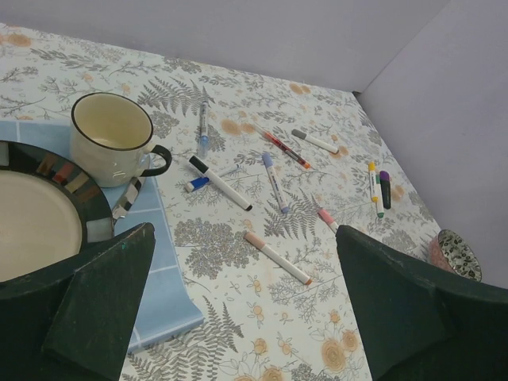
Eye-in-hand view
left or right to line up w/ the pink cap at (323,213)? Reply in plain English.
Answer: right
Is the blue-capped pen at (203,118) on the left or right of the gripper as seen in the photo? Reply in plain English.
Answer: From what I can see, left.
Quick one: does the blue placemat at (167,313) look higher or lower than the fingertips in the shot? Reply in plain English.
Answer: The blue placemat at (167,313) is lower in the shot.
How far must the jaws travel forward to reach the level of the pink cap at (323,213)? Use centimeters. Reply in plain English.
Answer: Approximately 26 cm.
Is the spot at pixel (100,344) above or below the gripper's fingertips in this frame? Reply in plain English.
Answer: The spot at pixel (100,344) appears below the gripper's fingertips in the frame.
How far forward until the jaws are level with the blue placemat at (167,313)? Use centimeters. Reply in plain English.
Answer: Around 3 cm to go.
